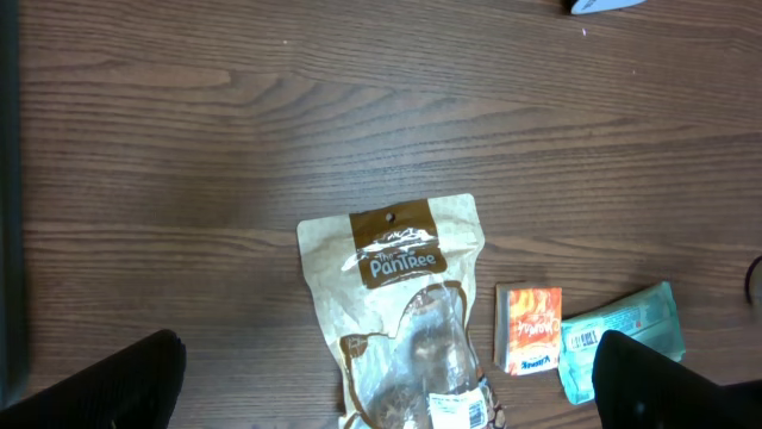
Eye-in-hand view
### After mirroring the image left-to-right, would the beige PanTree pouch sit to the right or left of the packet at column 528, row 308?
Right.

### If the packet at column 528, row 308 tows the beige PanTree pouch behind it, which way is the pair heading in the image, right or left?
Right.

